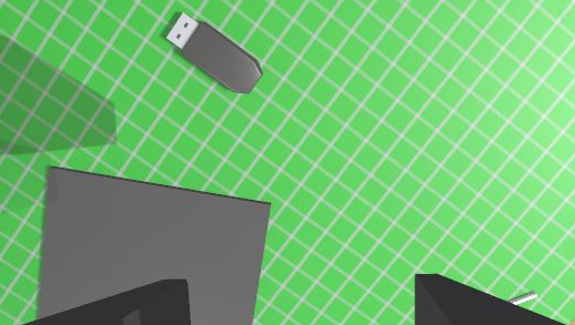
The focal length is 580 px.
the tile at pixel <152, 244> depth estimate (centimeters): 30
depth to the surface at <472, 44> (centimeters): 26
depth reading for the surface at <521, 267> (centimeters): 28
the plug at pixel <215, 54> range from camera (centimeters): 27
range to the surface at <141, 169> (centimeters): 29
the surface at <233, 166> depth value (centimeters): 29
depth at the surface at <505, 166> (centimeters): 27
